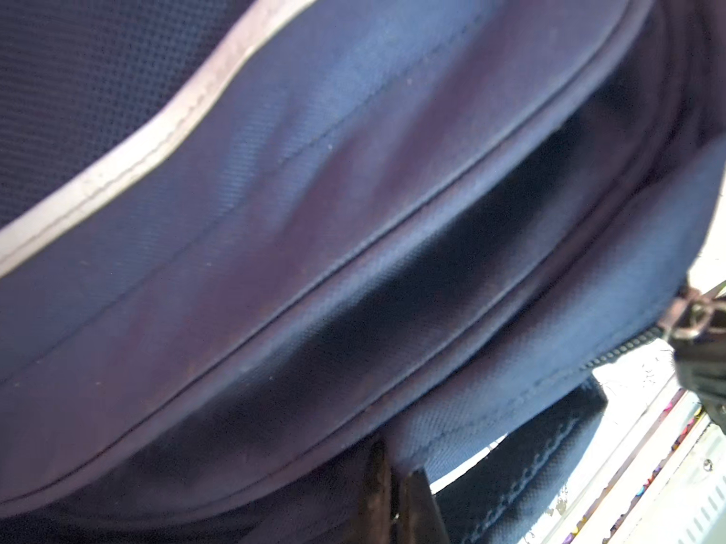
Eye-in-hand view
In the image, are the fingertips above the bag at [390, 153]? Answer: Nope
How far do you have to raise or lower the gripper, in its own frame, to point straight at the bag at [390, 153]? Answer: Up: 3.1 inches
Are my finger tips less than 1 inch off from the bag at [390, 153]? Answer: Nope
